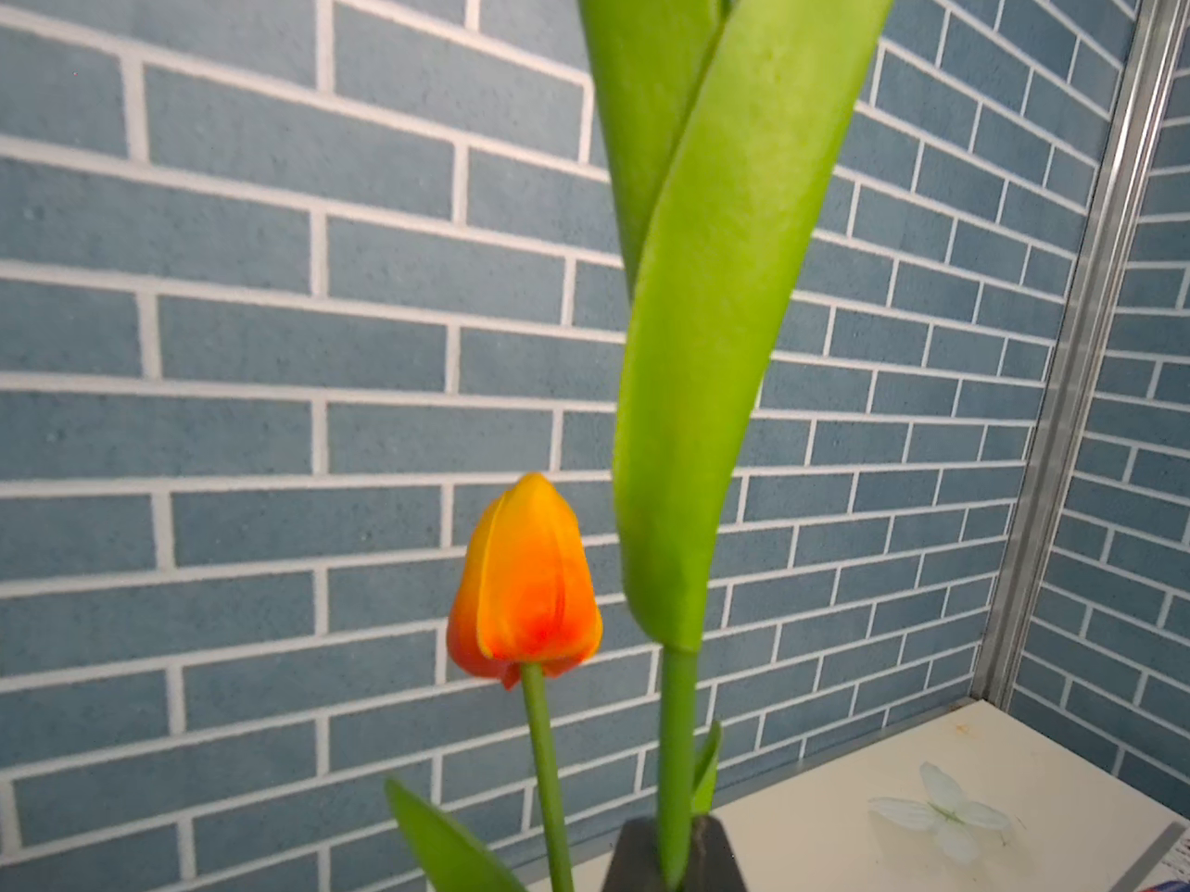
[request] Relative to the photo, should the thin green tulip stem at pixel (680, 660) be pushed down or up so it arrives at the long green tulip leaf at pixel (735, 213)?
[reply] Up
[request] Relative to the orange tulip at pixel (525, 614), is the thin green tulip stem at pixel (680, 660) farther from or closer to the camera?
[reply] Closer
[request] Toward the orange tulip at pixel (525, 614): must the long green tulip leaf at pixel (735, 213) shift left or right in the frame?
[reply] Left
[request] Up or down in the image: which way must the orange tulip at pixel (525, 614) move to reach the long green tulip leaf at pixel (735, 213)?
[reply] Up
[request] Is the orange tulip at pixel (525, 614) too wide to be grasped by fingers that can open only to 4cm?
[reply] No
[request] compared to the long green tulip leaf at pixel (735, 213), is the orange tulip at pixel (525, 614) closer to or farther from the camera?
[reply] Farther
